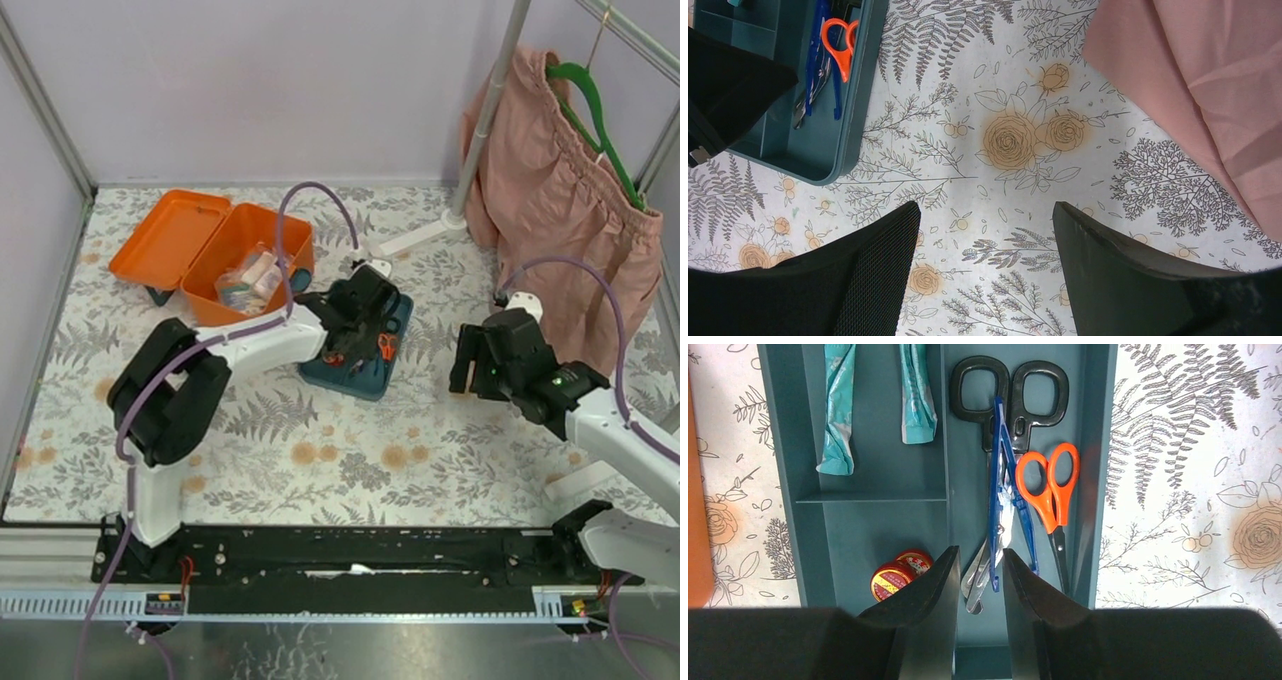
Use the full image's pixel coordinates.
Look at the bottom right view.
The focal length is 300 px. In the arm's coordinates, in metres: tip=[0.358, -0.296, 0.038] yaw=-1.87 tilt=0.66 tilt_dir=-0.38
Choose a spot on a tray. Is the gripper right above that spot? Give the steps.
Tray: pixel (884, 526)
Spot straight below the gripper: (979, 536)
Error right in the image ≈ -0.055 m
Error up in the image ≈ 0.006 m
Image right, in the arm's axes = (cos(yaw), sin(yaw)) = (cos(-1.87), sin(-1.87)) = (-0.295, -0.956)
Image up, in the arm's axes = (-sin(yaw), cos(yaw)) = (0.956, -0.295)
Move = error right · image right + error up · image up = -0.055 · (-0.295, -0.956) + 0.006 · (0.956, -0.295) = (0.022, 0.051) m
Target = tip + move = (0.358, -0.296) + (0.022, 0.051) = (0.380, -0.245) m
Length of the move = √(0.022² + 0.051²) = 0.056 m
Lined up (within 0.02 m)? 0.056 ≥ 0.02, so no
